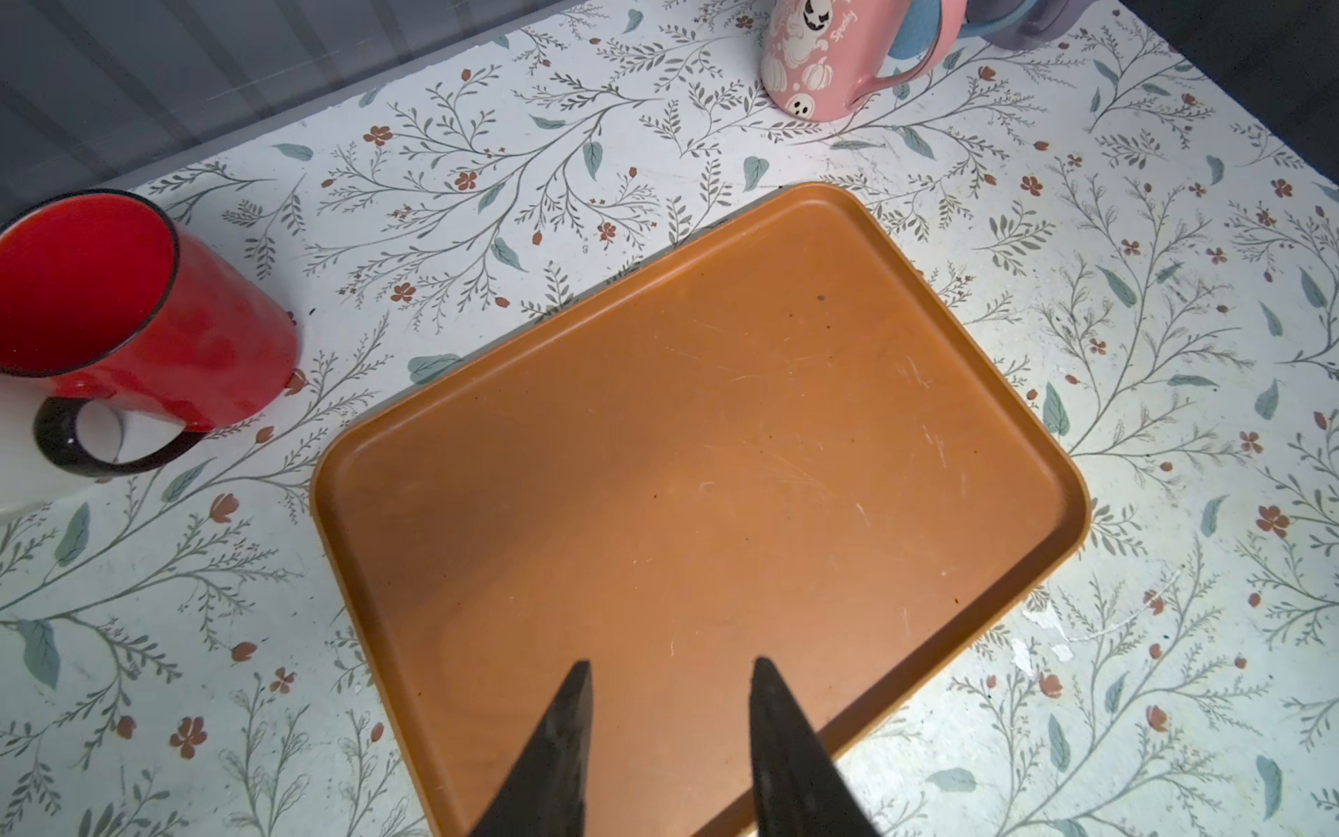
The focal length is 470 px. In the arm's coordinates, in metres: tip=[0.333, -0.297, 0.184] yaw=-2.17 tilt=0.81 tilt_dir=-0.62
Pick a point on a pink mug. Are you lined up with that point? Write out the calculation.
Pink mug: at (830, 39)
Where the gripper would land if lowered vertically: (659, 635)
Gap right in the image ≈ 0.110 m
Gap up in the image ≈ 0.330 m
Image right, in the arm's axes = (cos(yaw), sin(yaw)) = (cos(-2.17), sin(-2.17)) = (-0.564, -0.826)
Image up, in the arm's axes = (-sin(yaw), cos(yaw)) = (0.826, -0.564)
Move = gap right · image right + gap up · image up = 0.110 · (-0.564, -0.826) + 0.330 · (0.826, -0.564) = (0.211, -0.277) m
New position = tip + move = (0.333, -0.297) + (0.211, -0.277) = (0.544, -0.574) m
Length of the move = √(0.211² + (-0.277)²) = 0.348 m
Lined up (within 0.02 m)? 0.348 ≥ 0.02, so no
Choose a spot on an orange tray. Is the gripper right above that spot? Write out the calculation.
Orange tray: at (746, 463)
Where the gripper would land if lowered vertically: (659, 635)
Gap right in the image ≈ 0.052 m
Gap up in the image ≈ 0.087 m
Image right, in the arm's axes = (cos(yaw), sin(yaw)) = (cos(-2.17), sin(-2.17)) = (-0.564, -0.826)
Image up, in the arm's axes = (-sin(yaw), cos(yaw)) = (0.826, -0.564)
Move = gap right · image right + gap up · image up = 0.052 · (-0.564, -0.826) + 0.087 · (0.826, -0.564) = (0.043, -0.092) m
New position = tip + move = (0.333, -0.297) + (0.043, -0.092) = (0.376, -0.389) m
Length of the move = √(0.043² + (-0.092)²) = 0.102 m
Lined up (within 0.02 m)? 0.102 ≥ 0.02, so no
